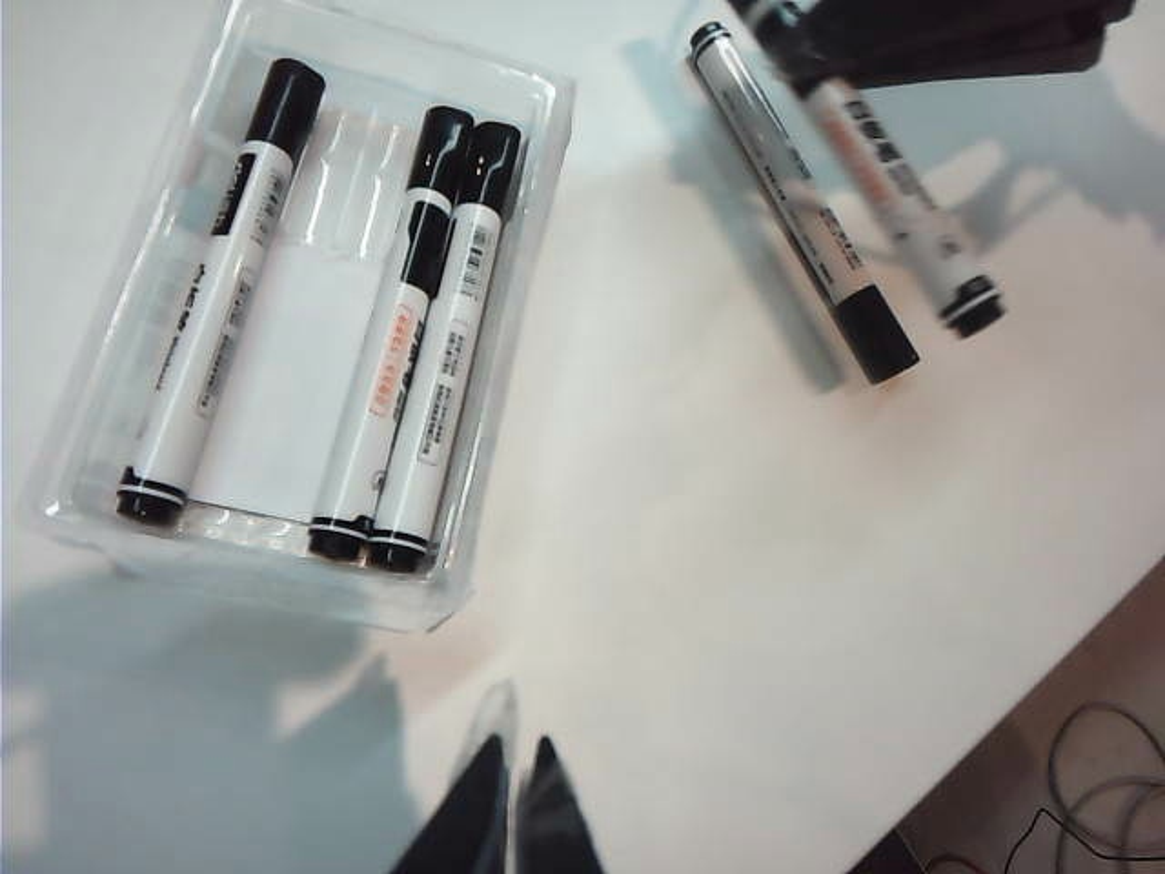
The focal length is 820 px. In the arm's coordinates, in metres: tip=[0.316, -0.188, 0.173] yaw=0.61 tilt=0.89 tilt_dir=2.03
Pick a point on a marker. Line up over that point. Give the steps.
Marker: pixel (188, 386)
Spot straight below the gripper: (461, 762)
Offset right in the picture: about -0.079 m
Offset up in the picture: about 0.089 m
Picture right, in the arm's axes = (cos(yaw), sin(yaw)) = (cos(0.61), sin(0.61)) = (0.820, 0.573)
Picture up, in the arm's axes = (-sin(yaw), cos(yaw)) = (-0.573, 0.820)
Move = offset right * picture right + offset up * picture up = -0.079 * (0.820, 0.573) + 0.089 * (-0.573, 0.820) = (-0.116, 0.028) m
Goal = tip + move = (0.316, -0.188) + (-0.116, 0.028) = (0.200, -0.160) m
Length of the move = sqrt((-0.116)^2 + 0.028^2) = 0.119 m
Lined up to begin with (within 0.02 m)? 0.119 >= 0.02, so no
